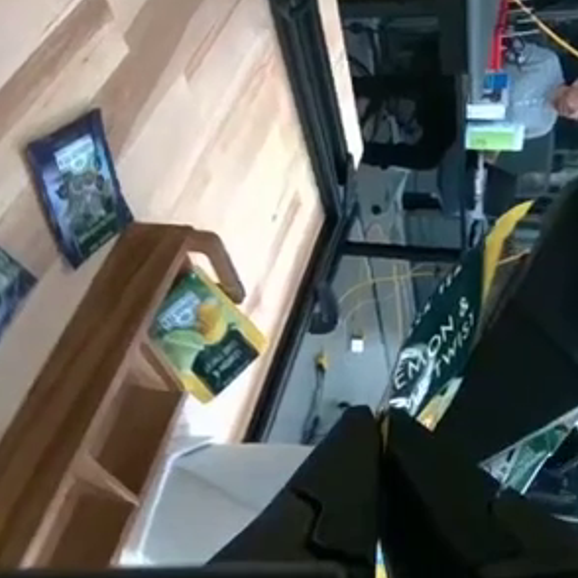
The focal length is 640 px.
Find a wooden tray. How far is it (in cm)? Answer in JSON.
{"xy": [59, 490], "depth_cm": 31.6}
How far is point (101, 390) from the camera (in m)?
0.35
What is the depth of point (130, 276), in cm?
40.0
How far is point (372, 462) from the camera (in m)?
0.08
